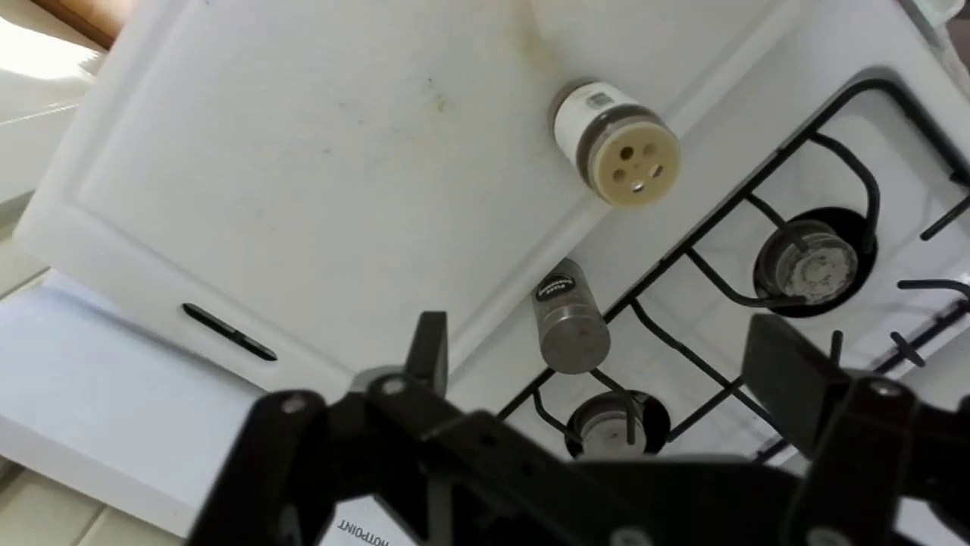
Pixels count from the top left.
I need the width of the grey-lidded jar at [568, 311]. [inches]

Looks like 1.6 inches.

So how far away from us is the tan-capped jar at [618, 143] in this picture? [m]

Its depth is about 0.238 meters.

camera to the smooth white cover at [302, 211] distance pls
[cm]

Roughly 35.7 centimeters.

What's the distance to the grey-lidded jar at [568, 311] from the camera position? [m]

Roughly 0.352 meters from the viewpoint.

